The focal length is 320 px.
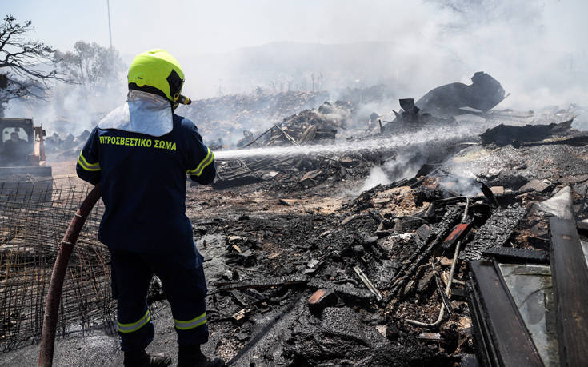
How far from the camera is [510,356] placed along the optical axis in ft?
5.27

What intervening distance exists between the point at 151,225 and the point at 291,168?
10.6 m

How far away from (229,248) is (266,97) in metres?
34.4

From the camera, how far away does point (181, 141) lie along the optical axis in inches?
78.5

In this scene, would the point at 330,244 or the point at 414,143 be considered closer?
the point at 330,244

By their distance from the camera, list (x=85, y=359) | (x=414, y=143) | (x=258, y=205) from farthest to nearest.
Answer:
(x=414, y=143) > (x=258, y=205) > (x=85, y=359)

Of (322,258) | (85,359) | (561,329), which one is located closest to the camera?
(561,329)

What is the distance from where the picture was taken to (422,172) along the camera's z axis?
8398mm

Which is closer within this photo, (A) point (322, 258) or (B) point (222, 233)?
(A) point (322, 258)

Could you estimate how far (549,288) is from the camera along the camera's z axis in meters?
2.03

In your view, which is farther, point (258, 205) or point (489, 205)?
point (258, 205)

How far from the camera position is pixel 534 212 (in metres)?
4.54

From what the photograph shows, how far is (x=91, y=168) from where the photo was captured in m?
2.08

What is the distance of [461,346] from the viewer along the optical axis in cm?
256

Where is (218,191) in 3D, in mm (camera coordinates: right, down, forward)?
(-2715, 289, 11469)

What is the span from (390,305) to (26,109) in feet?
184

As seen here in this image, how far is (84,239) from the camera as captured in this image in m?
4.39

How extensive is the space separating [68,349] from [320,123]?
57.4ft

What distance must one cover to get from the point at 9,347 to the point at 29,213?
170cm

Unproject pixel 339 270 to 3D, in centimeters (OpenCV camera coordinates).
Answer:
(54, 103, 375)

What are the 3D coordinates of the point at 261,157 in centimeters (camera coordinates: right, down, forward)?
(-137, -107, 1326)

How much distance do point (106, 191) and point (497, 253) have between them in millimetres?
2903

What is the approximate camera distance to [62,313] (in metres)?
2.99
